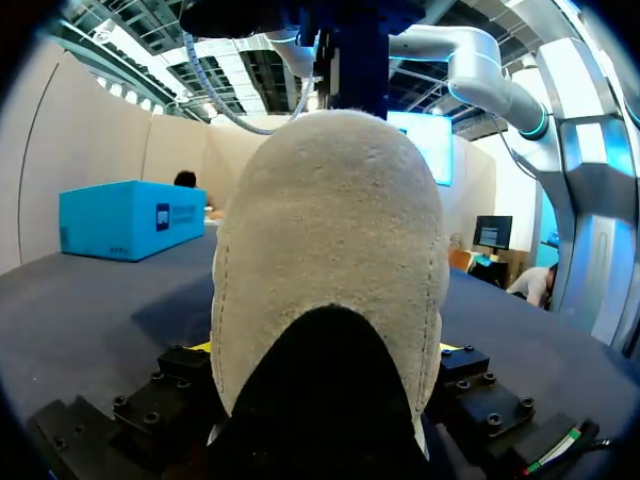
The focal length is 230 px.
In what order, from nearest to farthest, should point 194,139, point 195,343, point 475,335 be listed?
point 195,343
point 475,335
point 194,139

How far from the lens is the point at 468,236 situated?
2.270 metres

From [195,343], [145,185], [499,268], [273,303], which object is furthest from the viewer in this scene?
[499,268]

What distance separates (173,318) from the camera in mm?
162

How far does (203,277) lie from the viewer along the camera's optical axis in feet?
0.918

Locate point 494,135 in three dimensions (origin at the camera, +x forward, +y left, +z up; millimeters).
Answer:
(2444, -2700, 1683)

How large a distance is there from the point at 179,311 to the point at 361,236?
0.204m

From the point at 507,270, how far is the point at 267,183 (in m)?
2.858

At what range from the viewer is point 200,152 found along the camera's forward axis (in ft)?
7.302

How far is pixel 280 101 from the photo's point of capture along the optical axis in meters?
4.436

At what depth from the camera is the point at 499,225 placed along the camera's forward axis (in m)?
1.839

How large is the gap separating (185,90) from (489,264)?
20.573ft

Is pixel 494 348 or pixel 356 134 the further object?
pixel 494 348

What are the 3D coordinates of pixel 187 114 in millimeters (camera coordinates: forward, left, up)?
(4156, 3204, 3089)

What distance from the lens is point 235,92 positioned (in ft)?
12.236

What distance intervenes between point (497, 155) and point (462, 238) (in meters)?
1.568

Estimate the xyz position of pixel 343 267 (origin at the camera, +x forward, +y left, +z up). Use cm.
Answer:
(4.9, -0.5, -0.6)

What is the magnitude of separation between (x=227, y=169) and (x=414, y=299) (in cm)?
258.5

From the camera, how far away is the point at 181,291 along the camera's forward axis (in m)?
0.223

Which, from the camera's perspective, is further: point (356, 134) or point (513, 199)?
point (513, 199)

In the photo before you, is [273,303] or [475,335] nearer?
[273,303]

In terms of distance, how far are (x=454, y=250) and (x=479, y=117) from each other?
3.021 m

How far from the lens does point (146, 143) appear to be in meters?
1.691
